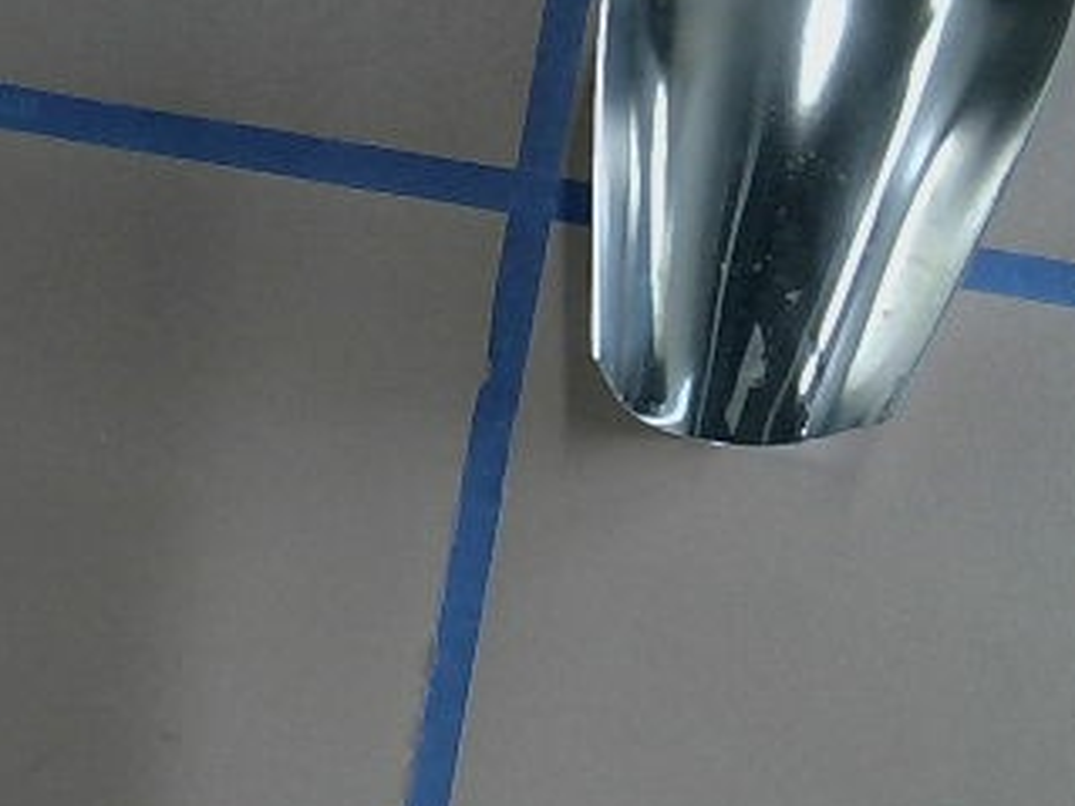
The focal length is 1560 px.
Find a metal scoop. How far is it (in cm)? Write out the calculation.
Pixel: (830, 75)
Opposite edges: (595, 11), (1014, 161)
Apparent size = √((1014 − 595)² + (161 − 11)²) = 445 px
True size ≈ 9.5 cm
Depth = focal length × true size / apparent size = 1560 × 9.5 / 445 = 33.3 cm
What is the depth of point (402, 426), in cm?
36.0
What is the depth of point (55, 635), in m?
0.362
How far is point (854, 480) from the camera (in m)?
0.361
